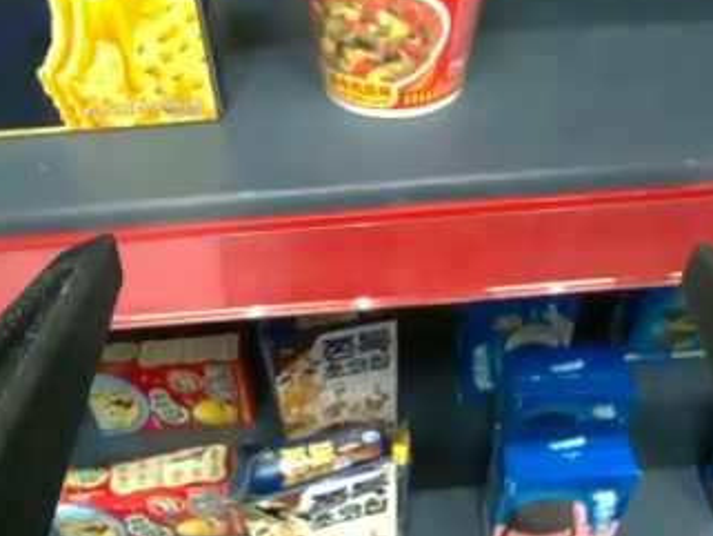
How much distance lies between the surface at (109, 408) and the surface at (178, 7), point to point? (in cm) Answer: ~47.0 centimetres
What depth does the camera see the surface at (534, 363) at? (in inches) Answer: ~22.9 inches
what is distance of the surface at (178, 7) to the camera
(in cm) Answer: ~29.1 centimetres
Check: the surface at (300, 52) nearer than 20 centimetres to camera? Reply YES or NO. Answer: NO
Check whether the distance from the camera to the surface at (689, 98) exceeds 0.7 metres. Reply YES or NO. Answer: NO
